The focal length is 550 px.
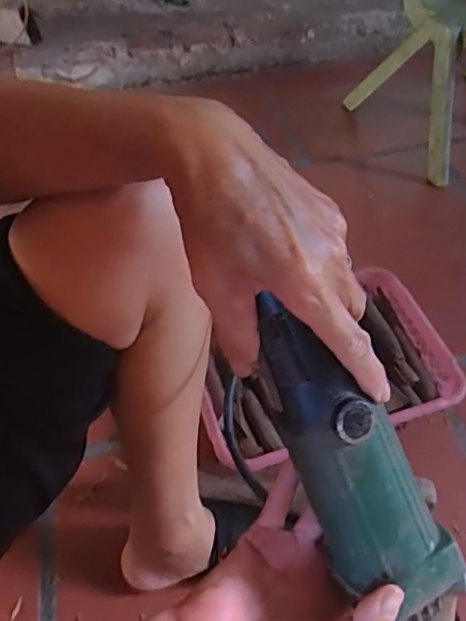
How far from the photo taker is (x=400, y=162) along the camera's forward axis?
3.457ft

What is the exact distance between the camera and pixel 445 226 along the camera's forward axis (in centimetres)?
98.9

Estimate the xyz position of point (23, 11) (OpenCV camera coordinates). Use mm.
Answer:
(-459, -660, 1217)

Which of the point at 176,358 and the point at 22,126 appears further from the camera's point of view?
the point at 176,358

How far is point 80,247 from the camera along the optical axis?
13.72 inches

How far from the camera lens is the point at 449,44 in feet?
3.007

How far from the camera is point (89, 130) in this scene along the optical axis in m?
0.289

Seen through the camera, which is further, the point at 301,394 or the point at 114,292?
the point at 114,292

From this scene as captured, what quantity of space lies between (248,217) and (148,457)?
0.307 meters

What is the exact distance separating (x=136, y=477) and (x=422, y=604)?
0.290m

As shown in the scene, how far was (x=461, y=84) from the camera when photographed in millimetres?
1331

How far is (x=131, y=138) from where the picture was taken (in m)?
0.272

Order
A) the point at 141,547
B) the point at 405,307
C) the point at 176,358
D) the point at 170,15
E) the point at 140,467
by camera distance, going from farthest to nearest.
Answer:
the point at 170,15 → the point at 405,307 → the point at 141,547 → the point at 140,467 → the point at 176,358

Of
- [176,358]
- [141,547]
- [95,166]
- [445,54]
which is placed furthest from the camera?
[445,54]

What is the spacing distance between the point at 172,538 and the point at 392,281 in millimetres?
454

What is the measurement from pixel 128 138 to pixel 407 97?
1.083 meters

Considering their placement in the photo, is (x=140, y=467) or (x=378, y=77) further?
(x=378, y=77)

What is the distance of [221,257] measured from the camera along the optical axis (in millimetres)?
255

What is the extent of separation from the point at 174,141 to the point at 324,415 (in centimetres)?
15.4

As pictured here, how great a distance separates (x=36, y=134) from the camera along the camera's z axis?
12.14 inches

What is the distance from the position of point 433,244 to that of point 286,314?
2.600 ft

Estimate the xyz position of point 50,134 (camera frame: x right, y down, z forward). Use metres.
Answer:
(-0.099, -0.096, 0.304)

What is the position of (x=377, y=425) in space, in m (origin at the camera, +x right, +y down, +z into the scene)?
(0.076, 0.059, 0.285)
